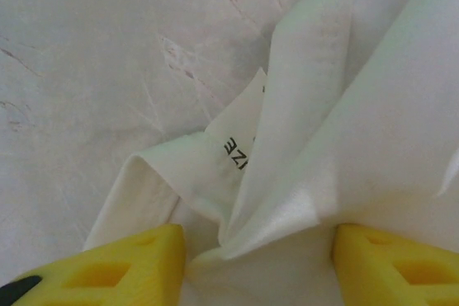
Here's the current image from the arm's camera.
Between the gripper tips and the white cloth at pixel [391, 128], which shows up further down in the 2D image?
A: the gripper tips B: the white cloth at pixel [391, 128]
A
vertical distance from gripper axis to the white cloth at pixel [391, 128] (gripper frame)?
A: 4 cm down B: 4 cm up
B
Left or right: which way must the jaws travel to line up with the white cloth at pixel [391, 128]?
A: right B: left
A
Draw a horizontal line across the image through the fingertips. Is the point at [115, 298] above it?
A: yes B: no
B
